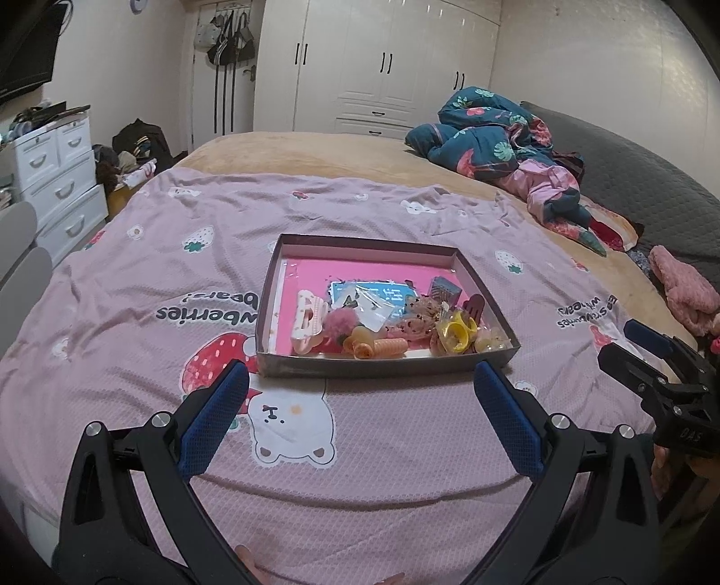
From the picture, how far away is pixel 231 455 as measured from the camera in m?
0.18

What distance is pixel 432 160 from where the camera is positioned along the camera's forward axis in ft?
4.14

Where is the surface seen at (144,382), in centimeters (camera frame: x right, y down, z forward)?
(-22.0, 9.8, 20.8)

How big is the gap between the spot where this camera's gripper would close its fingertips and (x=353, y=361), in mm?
126

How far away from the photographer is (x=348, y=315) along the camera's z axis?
28.0cm

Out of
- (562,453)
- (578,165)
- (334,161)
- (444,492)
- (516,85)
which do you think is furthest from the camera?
(516,85)

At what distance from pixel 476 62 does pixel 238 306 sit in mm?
3233

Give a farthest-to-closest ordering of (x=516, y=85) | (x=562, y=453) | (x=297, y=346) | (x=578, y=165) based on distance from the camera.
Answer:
(x=516, y=85), (x=578, y=165), (x=297, y=346), (x=562, y=453)

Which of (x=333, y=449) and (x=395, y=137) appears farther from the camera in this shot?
(x=395, y=137)

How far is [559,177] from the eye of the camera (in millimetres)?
790

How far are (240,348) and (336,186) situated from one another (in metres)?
0.50

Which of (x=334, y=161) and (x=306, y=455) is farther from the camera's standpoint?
(x=334, y=161)

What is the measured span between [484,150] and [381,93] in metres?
1.69

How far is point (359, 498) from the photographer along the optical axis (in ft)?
0.58

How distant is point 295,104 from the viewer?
6.946ft

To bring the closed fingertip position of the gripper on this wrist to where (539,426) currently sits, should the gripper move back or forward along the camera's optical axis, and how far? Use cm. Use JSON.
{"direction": "back", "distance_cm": 6.8}

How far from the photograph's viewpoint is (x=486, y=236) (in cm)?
58.3

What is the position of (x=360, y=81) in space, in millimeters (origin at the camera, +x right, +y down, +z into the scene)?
(6, -1920, 2072)

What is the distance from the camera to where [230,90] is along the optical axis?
7.411ft

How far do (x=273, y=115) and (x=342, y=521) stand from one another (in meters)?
2.78

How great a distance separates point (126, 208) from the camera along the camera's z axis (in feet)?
1.49

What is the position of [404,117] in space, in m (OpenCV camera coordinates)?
(0.450, -1.683, 2.368)

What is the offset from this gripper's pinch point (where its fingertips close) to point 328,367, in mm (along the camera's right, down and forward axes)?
(-29, 42, 124)

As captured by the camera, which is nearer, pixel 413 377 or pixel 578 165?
pixel 413 377

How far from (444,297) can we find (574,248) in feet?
2.38

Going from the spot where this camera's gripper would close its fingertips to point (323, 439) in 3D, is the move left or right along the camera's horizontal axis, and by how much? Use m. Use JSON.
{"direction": "left", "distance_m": 0.032}

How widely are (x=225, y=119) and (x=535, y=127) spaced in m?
3.03
